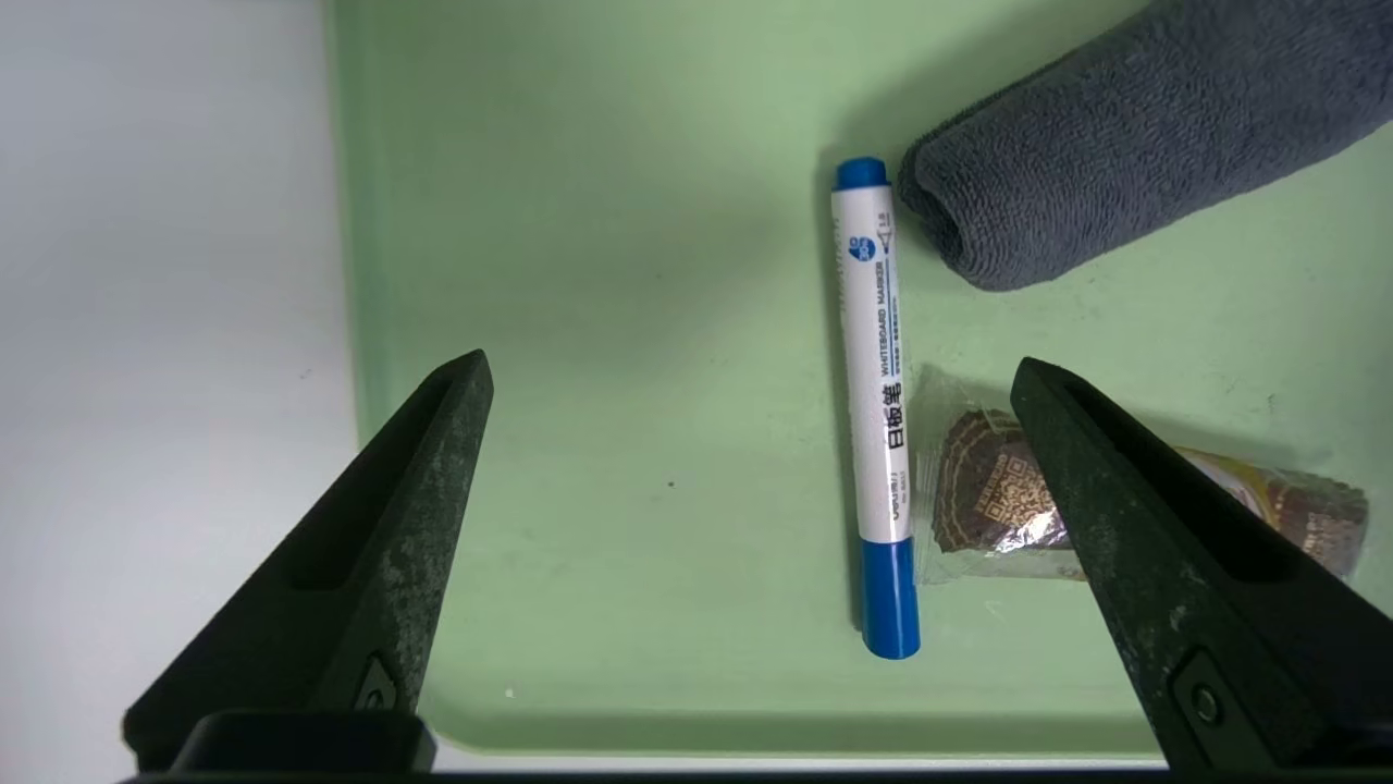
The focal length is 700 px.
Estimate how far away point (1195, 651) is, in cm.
7.8
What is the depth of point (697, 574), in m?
0.22
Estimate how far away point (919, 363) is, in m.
0.21
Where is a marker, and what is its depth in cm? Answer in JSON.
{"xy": [877, 413], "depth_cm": 19.6}
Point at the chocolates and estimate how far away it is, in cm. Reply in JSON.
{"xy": [984, 495], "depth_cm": 18.8}
